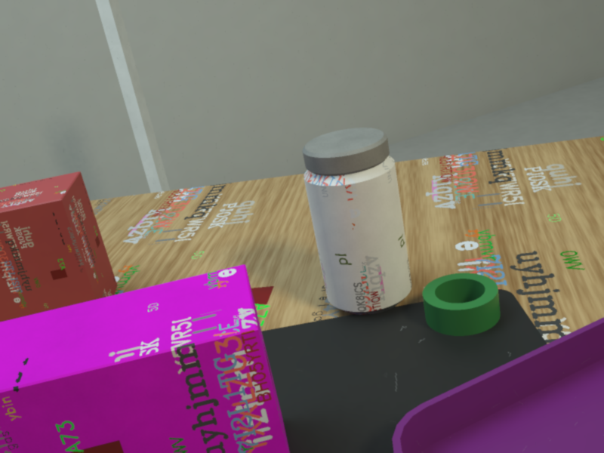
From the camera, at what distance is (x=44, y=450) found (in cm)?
29.8

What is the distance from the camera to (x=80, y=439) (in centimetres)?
29.9

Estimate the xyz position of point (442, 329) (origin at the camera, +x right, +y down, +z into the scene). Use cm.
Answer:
(8.9, 6.5, 44.0)

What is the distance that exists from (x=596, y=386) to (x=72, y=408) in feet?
0.860

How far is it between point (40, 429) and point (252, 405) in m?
0.090

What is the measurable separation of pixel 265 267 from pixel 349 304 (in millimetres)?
128

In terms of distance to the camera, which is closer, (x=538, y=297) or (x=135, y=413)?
(x=135, y=413)

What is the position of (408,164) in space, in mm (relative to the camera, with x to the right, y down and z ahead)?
(117, -68, 757)

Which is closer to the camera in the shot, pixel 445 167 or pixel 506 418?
pixel 506 418

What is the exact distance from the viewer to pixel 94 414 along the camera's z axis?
0.971 ft

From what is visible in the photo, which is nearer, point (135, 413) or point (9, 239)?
point (135, 413)

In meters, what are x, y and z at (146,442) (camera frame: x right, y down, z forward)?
(-0.068, 0.095, 0.305)

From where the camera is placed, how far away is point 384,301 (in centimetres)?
47.1

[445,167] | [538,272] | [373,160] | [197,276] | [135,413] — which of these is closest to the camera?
[135,413]

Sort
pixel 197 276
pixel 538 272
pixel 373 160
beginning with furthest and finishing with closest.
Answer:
pixel 538 272, pixel 373 160, pixel 197 276

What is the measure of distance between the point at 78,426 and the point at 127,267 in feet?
1.152

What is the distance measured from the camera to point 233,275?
344 mm

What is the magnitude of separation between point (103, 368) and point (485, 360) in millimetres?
226

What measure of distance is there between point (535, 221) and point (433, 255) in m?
0.094

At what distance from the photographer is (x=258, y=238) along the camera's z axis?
64.4cm

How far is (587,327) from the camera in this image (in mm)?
375

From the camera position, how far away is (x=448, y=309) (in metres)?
0.432

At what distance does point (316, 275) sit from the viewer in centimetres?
55.4
